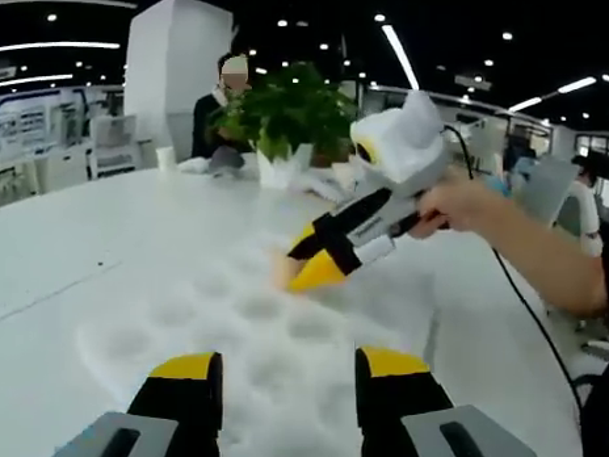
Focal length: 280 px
(1) Need depth of pixel (57, 174) from the camera.
Solution: 1.66 m
(2) Give the depth of pixel (154, 138) relative to the camera.
Solution: 2.69 m
(3) Distance of pixel (314, 230) from camera < 0.1 m? Answer yes or no.
Solution: no
(4) how far pixel (49, 301) from pixel (386, 50)
Solution: 5.43 m
(5) Need depth of pixel (79, 183) from the camera.
Solution: 1.84 m
